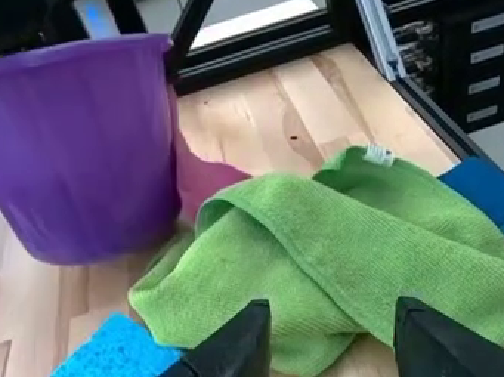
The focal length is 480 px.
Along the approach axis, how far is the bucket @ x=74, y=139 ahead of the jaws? 18cm
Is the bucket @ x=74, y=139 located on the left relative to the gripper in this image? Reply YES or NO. YES
